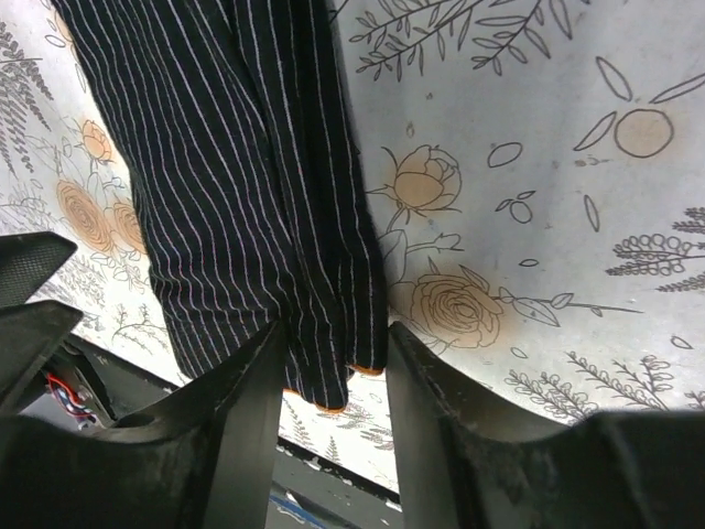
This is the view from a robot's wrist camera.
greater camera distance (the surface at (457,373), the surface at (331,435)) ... surface at (331,435)
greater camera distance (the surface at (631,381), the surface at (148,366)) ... surface at (148,366)
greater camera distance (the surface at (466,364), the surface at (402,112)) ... surface at (466,364)
